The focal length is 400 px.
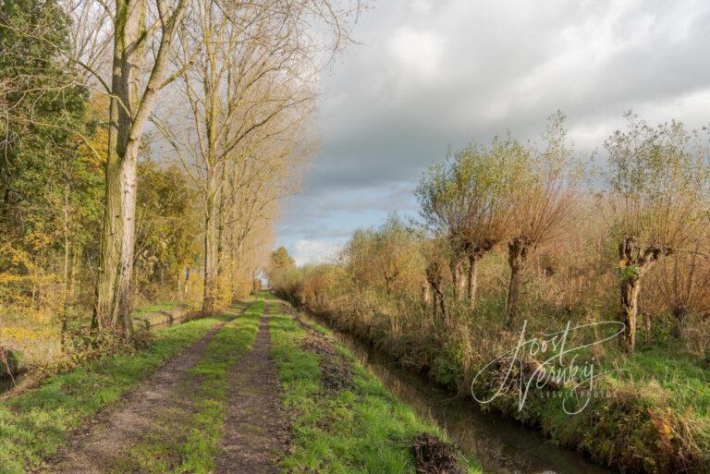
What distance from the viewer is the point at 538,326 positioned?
11.2m

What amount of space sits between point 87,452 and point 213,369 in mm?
4001

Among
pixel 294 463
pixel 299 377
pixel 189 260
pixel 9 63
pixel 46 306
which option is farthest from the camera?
pixel 189 260

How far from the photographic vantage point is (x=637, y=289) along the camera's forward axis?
973 centimetres

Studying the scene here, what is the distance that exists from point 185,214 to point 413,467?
22749 mm

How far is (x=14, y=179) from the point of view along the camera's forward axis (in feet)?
48.3

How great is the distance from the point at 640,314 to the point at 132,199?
13.7 metres

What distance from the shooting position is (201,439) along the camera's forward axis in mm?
5383

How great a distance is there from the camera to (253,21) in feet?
26.1

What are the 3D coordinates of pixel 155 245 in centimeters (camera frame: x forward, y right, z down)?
(2452, -1222, 51)

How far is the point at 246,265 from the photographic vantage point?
3825 cm

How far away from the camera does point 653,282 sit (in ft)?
36.9

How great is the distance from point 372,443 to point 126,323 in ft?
22.2

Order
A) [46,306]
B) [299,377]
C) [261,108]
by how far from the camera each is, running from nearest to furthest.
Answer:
[299,377], [46,306], [261,108]

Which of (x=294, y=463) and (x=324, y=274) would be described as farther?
(x=324, y=274)

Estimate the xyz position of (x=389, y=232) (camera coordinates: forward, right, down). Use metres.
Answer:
(22.28, 1.93, -0.26)

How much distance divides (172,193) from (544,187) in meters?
20.9

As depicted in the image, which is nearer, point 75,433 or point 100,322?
point 75,433

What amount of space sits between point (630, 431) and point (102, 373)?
31.3 ft

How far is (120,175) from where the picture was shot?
9.09 meters

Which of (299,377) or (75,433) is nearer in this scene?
(75,433)

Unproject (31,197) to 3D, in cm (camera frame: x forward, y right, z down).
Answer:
(1543, -1248, -153)

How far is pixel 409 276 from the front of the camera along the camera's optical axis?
20.1 metres
